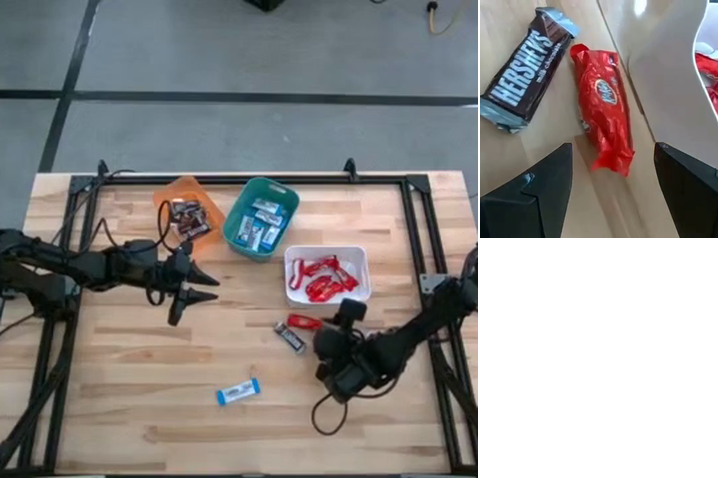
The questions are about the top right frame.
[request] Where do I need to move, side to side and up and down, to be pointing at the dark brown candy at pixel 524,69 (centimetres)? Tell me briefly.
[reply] The move is 5.3 cm left and 3.8 cm up.
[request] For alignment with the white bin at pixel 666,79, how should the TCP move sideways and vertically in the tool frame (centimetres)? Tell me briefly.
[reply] Move 3.1 cm right and 3.1 cm up.
